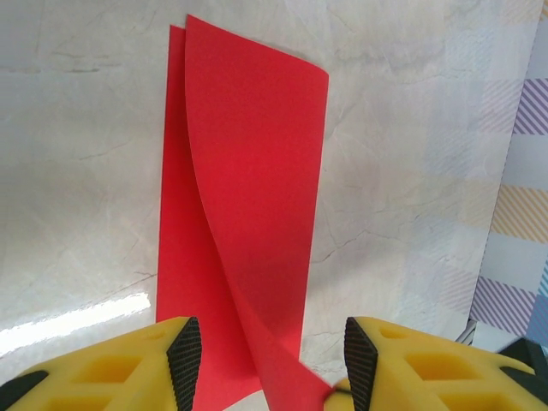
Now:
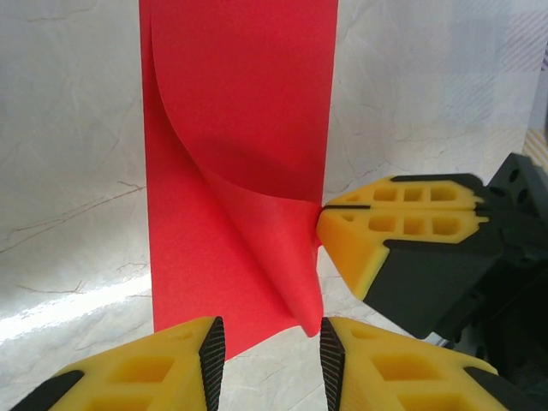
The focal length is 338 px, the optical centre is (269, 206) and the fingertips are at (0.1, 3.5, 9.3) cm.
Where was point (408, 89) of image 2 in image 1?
[387, 168]
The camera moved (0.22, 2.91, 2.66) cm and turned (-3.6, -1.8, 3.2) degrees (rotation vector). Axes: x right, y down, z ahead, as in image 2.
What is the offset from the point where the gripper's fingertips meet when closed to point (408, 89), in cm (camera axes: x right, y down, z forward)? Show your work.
Same point in image 1: (387, 168)
Lens distortion: small
Corrected for the turn = (387, 168) rotated by (3.6, 1.8, -3.2) degrees = (397, 139)
Shift in y = 139 - 89 = 50 px
Pixels from centre = 139 - 206 = -67 px
Depth = (focal length × move down - pixels from centre × move ahead) / shift = (338 × 2.91 - (-67) × 2.66) / 50 = (983.58 - (-178.22)) / 50 = 1161.8 / 50 = 23.2 cm
Right of the camera ≈ 9.7 cm
Down from the camera ≈ -8.1 cm
Offset = (right, down, depth) - fingertips = (9.7, -8.1, 23.2) - (0.1, 3.5, 9.3) = (9.6, -11.6, 13.9) cm
Would the fingertips close on that exact spot? no
